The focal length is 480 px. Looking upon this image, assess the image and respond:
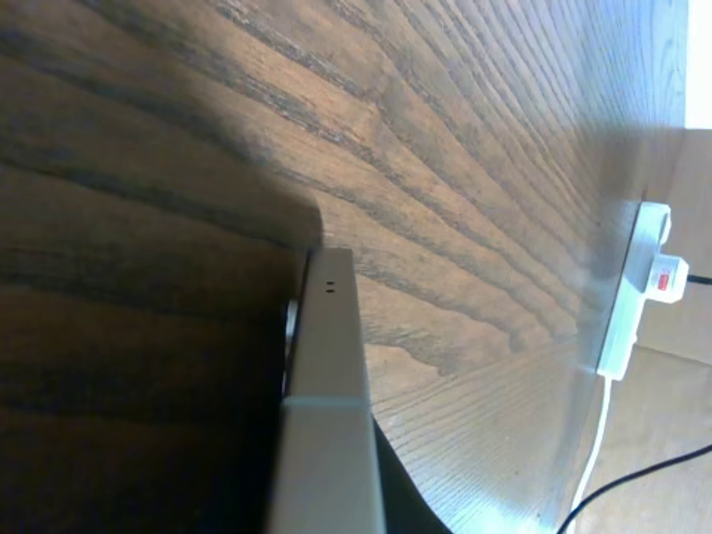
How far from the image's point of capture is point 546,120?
0.21 metres

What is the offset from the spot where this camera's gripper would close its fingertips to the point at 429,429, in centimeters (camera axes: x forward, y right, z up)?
(7.7, 3.4, -2.3)

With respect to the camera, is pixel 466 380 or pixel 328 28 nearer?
pixel 328 28

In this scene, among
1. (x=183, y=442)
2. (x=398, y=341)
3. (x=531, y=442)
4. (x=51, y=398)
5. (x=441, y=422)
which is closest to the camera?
(x=51, y=398)

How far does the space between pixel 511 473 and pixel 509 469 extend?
0.42 inches

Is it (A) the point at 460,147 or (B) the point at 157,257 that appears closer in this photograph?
(B) the point at 157,257

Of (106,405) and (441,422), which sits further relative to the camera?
(441,422)

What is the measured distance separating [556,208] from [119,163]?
23.7cm

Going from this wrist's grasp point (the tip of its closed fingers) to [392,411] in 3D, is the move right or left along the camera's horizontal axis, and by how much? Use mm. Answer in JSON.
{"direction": "right", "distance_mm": 19}

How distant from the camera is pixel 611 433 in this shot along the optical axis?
96.2 centimetres

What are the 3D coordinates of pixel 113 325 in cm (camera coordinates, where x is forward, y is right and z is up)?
(6.3, -3.3, -0.8)

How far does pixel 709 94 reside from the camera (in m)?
0.77

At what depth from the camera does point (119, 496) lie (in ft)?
0.23

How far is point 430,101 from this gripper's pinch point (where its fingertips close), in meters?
0.08

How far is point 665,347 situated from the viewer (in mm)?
925

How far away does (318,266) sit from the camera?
9.1 cm

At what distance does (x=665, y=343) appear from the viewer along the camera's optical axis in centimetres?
92.5

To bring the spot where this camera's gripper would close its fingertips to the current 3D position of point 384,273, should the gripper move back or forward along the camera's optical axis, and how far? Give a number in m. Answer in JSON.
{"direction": "forward", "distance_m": 0.026}

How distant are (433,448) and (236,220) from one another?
0.449 feet

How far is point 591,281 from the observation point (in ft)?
1.32

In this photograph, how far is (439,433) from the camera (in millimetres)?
182

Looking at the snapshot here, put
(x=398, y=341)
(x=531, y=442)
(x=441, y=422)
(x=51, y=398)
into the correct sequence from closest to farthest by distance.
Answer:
(x=51, y=398) < (x=398, y=341) < (x=441, y=422) < (x=531, y=442)

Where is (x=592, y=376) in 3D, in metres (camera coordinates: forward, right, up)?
(0.570, 0.270, -0.125)

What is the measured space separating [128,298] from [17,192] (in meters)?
0.02

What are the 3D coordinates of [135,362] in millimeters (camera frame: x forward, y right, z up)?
(67, -32, -14)

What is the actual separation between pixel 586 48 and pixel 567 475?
0.51 m

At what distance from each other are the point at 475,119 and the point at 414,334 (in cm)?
6.6
